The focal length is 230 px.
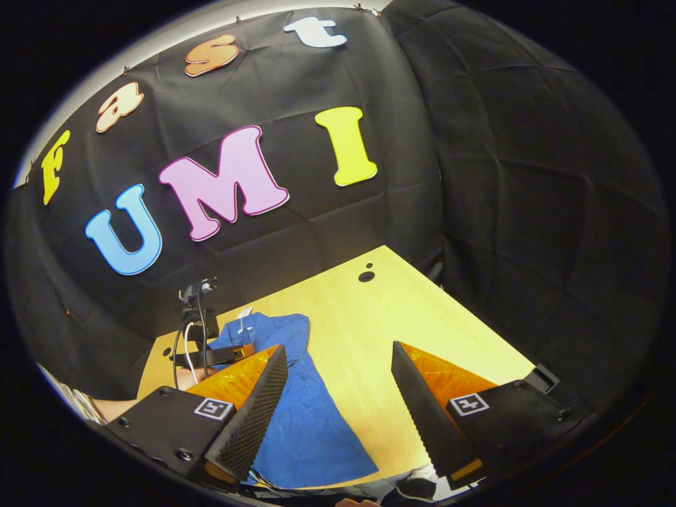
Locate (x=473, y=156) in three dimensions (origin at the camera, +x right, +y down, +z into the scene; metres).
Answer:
(0.465, -0.380, 0.606)

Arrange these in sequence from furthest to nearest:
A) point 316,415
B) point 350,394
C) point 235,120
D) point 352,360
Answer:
1. point 235,120
2. point 352,360
3. point 350,394
4. point 316,415

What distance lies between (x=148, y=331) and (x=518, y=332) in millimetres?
1597

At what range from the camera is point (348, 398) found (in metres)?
0.33

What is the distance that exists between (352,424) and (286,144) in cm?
78.3

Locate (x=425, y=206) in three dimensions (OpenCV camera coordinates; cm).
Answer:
(34.9, -21.3, 83.6)

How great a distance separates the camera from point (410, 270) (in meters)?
0.66

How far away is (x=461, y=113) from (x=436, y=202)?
432mm

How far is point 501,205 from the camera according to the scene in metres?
0.60

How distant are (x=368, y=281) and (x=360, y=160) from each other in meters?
0.44

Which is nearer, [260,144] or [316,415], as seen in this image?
[316,415]

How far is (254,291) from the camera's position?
78.6cm

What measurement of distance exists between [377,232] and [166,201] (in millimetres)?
743

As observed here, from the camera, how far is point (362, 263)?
2.618 feet

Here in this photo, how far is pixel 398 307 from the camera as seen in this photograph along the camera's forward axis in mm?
528

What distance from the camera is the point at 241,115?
504 mm

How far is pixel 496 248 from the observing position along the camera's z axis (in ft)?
2.23

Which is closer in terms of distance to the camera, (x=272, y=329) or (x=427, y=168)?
(x=272, y=329)

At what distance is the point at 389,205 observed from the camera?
2.582ft

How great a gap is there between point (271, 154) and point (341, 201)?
286mm

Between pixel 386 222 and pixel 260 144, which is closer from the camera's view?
pixel 260 144

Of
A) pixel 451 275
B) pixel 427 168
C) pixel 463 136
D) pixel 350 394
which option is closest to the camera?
pixel 350 394

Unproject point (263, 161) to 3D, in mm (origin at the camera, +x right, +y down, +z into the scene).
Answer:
(-217, -309, 591)
